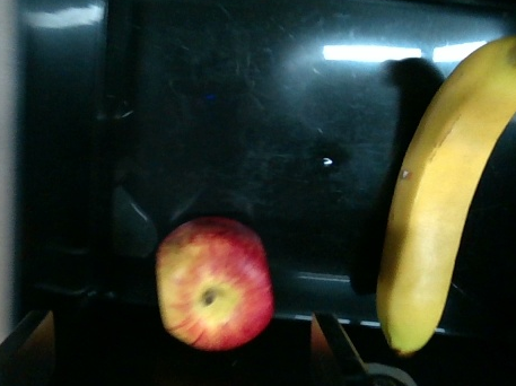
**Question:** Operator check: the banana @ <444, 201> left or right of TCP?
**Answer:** Right.

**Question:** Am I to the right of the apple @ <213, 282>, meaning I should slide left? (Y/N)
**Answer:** N.

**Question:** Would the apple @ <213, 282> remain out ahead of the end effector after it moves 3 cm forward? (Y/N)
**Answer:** Y.

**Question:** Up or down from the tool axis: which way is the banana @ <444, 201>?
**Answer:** Up.

